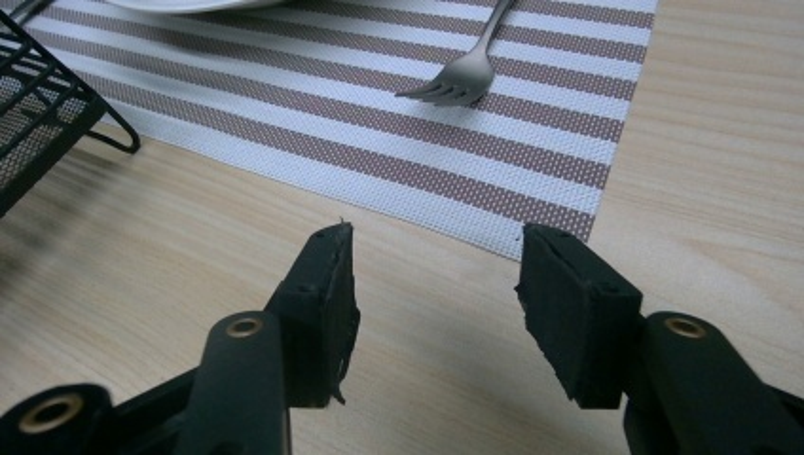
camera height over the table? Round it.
13cm.
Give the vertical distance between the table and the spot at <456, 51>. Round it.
0cm.
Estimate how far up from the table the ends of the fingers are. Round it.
3cm.
